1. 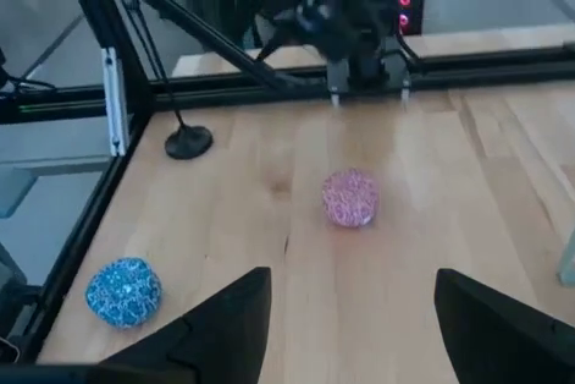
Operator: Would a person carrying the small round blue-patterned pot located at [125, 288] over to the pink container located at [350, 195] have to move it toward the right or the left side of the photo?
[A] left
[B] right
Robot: B
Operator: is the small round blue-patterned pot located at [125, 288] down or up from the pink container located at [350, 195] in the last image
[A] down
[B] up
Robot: A
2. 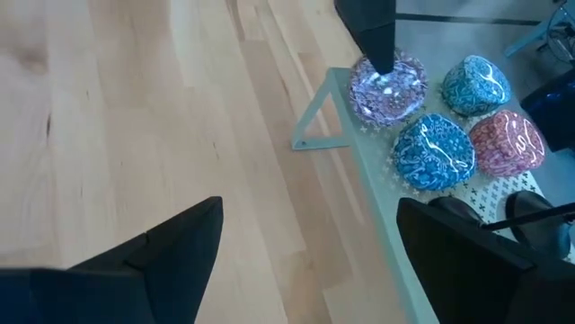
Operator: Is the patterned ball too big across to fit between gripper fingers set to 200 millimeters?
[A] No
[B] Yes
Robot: A
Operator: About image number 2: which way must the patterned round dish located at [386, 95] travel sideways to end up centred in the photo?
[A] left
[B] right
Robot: A
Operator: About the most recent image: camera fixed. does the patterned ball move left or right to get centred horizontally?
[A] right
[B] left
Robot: B
